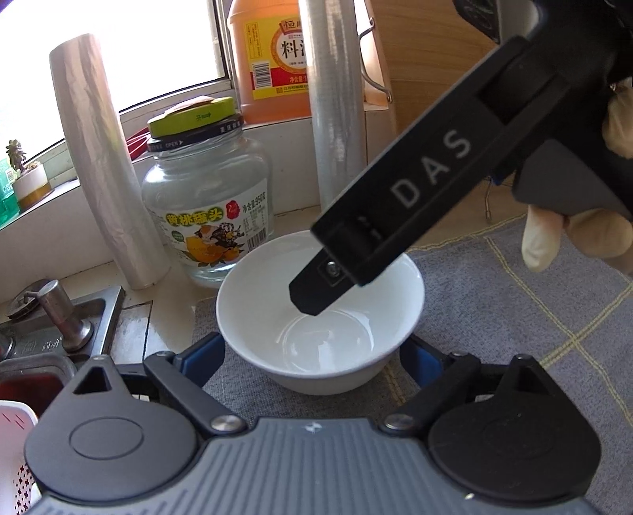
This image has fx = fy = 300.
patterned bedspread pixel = No patterned bedspread in view
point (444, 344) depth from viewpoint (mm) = 173
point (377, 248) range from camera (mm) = 63
